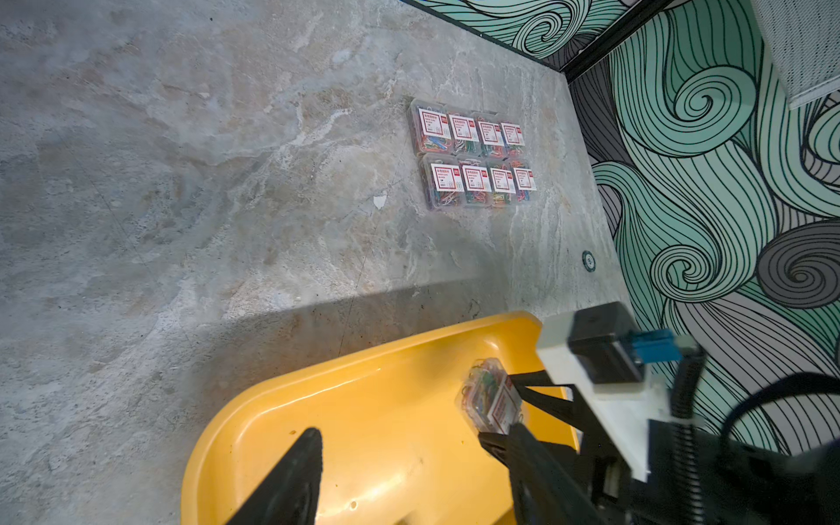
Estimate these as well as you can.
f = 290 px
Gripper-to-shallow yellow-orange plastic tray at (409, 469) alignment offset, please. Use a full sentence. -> To face the shallow yellow-orange plastic tray at (409, 469) head-on, the hand should translate 5 mm to the left and 211 mm down.
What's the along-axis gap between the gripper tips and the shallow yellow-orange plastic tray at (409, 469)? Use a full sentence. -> Counting only the direction the gripper points, the shallow yellow-orange plastic tray at (409, 469) is ahead of the jaw tips by 114 mm.
